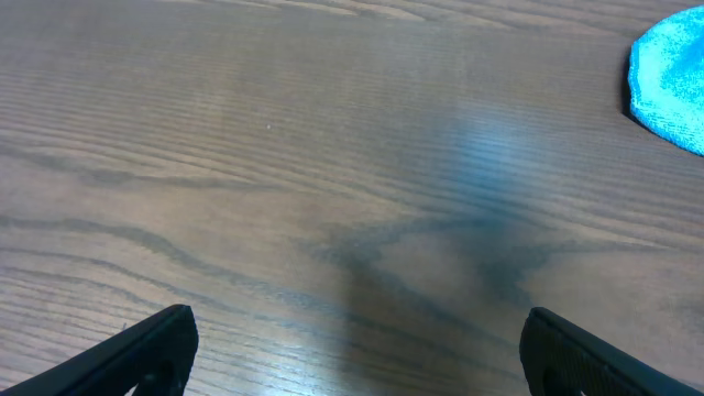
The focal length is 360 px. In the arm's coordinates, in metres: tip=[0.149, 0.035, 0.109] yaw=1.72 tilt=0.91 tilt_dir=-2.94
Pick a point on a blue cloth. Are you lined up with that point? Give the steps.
Blue cloth: at (666, 73)
Going straight down, the gripper lands at: (367, 349)
Gap right in the picture ≈ 0.214 m
Gap up in the picture ≈ 0.180 m
Picture right, in the arm's axes = (cos(yaw), sin(yaw)) = (cos(1.72), sin(1.72)) = (-0.149, 0.989)
Picture up, in the arm's axes = (-sin(yaw), cos(yaw)) = (-0.989, -0.149)
Move = gap right × picture right + gap up × picture up = 0.214 × (-0.149, 0.989) + 0.180 × (-0.989, -0.149) = (-0.210, 0.185) m
Goal = tip + move = (0.149, 0.035) + (-0.210, 0.185) = (-0.061, 0.220) m
Length of the move = √((-0.210)² + 0.185²) = 0.280 m
Lined up (within 0.02 m)? 0.280 ≥ 0.02, so no
